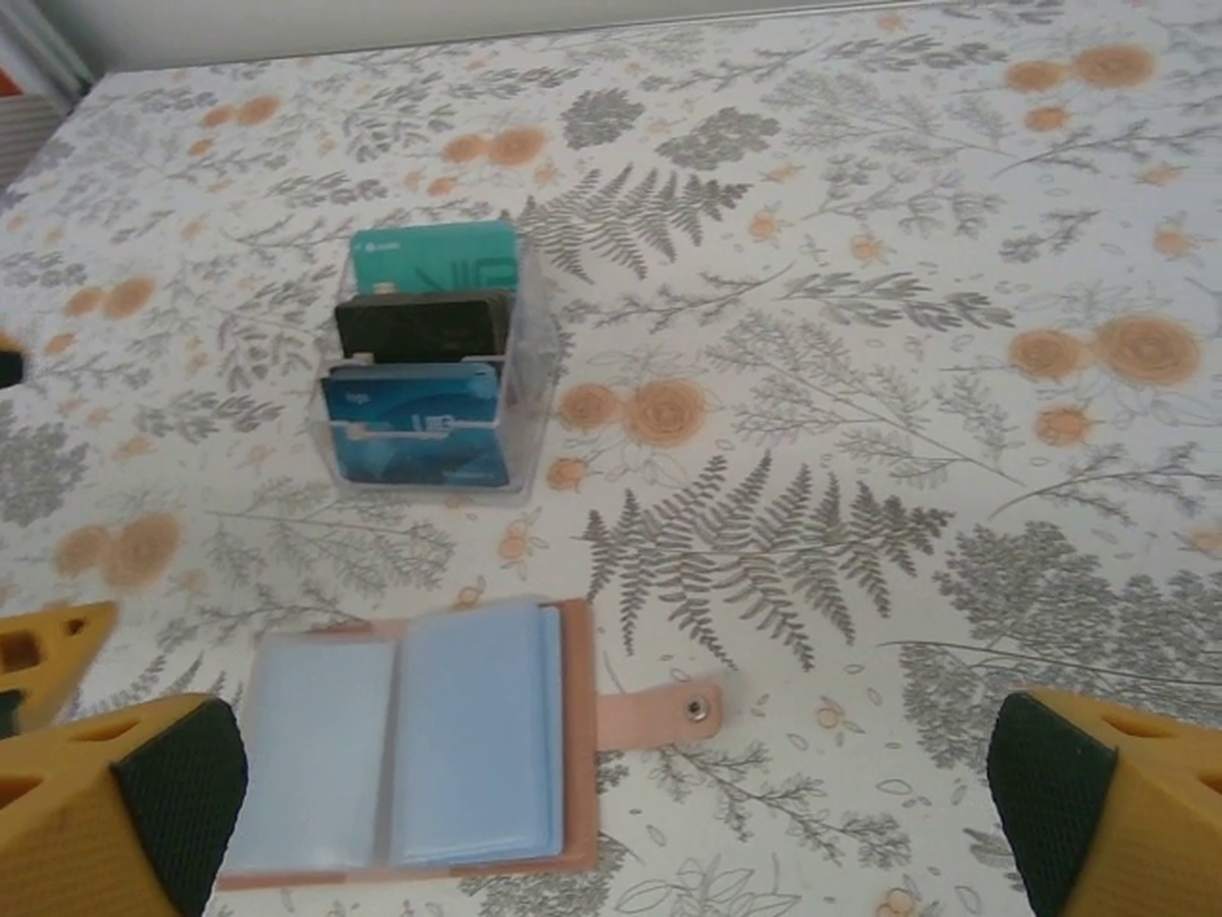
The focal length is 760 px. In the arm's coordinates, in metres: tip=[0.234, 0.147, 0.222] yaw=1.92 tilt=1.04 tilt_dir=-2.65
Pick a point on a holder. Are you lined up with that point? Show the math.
Holder: at (409, 755)
Going straight down, the gripper lands at: (759, 861)
Error right in the picture ~ -0.135 m
Error up in the picture ~ 0.039 m
Picture right, in the arm's axes = (cos(yaw), sin(yaw)) = (cos(1.92), sin(1.92)) = (-0.342, 0.940)
Picture up, in the arm's axes = (-sin(yaw), cos(yaw)) = (-0.940, -0.342)
Move = error right * picture right + error up * picture up = -0.135 * (-0.342, 0.940) + 0.039 * (-0.940, -0.342) = (0.010, -0.140) m
Target = tip + move = (0.234, 0.147) + (0.010, -0.140) = (0.244, 0.007) m
Distance to move = sqrt(0.010**2 + (-0.140)**2) = 0.140 m
Lined up (within 0.02 m)? 0.140 >= 0.02, so no
